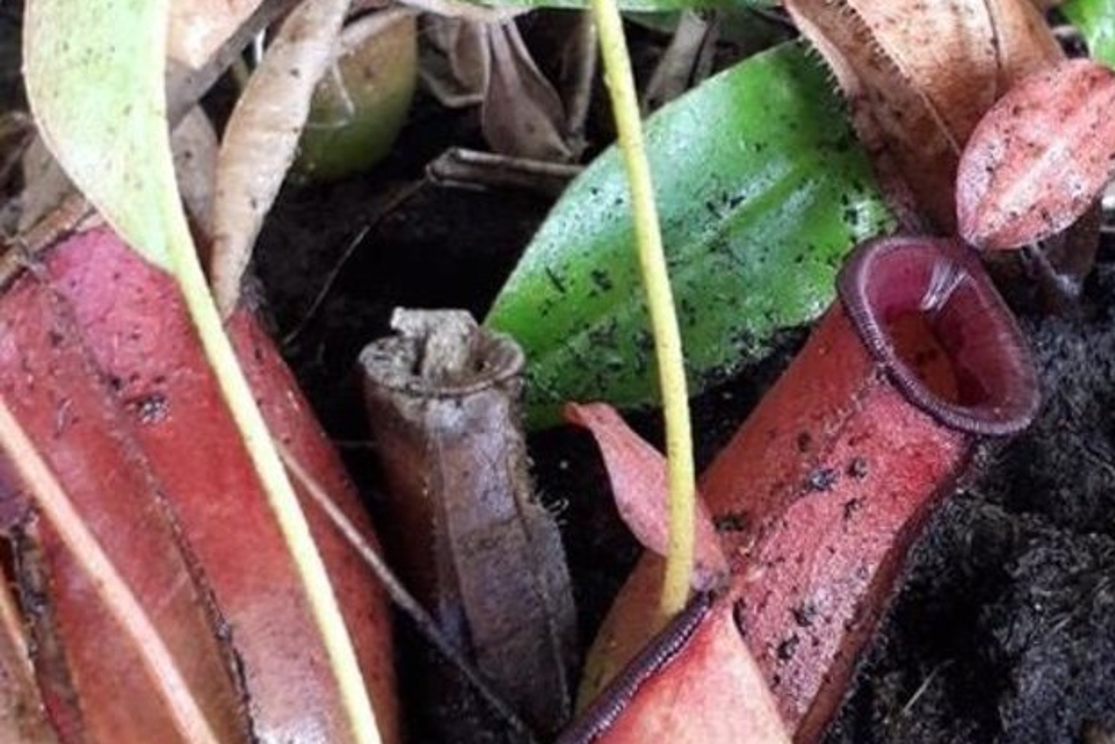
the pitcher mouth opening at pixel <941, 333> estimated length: 3.4cm
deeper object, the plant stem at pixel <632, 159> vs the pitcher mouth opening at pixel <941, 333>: the pitcher mouth opening
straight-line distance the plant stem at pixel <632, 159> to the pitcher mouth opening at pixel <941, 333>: 10.5cm
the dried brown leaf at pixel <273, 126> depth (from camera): 39.2cm
